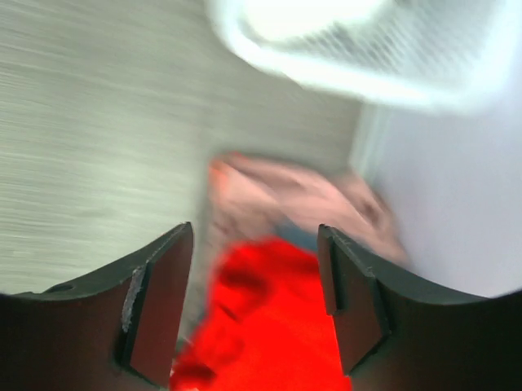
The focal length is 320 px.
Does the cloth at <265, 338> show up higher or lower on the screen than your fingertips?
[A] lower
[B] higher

[A] lower

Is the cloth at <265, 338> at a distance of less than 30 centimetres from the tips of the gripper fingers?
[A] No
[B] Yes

[B] Yes

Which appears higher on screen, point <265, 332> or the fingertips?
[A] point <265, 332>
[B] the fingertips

[B] the fingertips

